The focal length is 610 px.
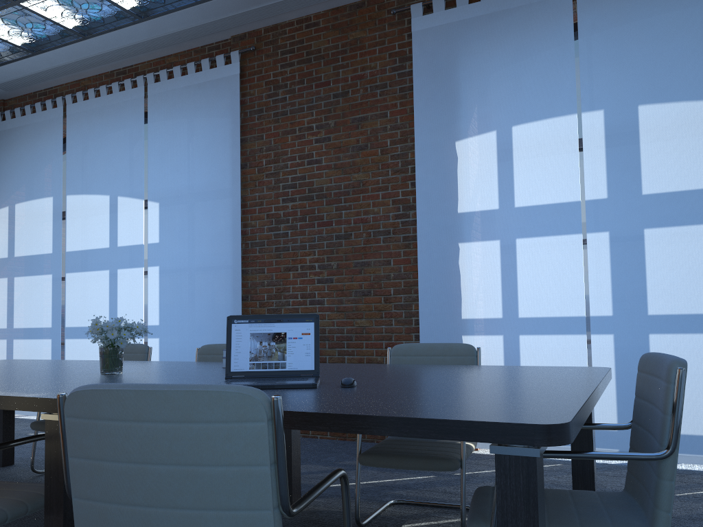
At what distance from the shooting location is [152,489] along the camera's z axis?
1.33 meters

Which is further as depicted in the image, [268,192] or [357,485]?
[268,192]

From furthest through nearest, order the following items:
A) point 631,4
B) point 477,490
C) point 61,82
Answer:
point 61,82 → point 631,4 → point 477,490

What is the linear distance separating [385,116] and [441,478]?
312 centimetres

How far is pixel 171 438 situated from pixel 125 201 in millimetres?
5876

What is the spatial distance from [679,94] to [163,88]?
4.89 metres

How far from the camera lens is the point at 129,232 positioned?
6.61 m

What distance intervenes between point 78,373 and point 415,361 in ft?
6.08

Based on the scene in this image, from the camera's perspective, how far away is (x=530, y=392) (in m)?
1.98

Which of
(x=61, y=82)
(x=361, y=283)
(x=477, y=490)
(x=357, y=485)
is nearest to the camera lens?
(x=477, y=490)

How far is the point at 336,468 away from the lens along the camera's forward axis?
14.5 feet

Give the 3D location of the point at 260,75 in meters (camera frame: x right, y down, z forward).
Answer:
(-0.90, -2.11, 6.03)

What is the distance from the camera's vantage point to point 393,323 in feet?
17.4

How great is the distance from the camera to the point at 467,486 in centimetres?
385

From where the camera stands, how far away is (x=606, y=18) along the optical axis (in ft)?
15.0

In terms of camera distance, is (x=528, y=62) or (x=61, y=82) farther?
(x=61, y=82)

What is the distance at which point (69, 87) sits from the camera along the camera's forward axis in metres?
7.29

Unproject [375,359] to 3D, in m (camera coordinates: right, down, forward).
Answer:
(0.21, 0.63, 5.35)

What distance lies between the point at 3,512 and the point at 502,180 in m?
3.98

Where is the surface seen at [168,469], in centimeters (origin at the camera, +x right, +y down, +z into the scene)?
(-40, 39, 131)

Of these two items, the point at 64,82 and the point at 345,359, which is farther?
the point at 64,82

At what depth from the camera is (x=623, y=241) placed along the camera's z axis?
4.44 metres

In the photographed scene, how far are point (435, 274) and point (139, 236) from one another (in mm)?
3361
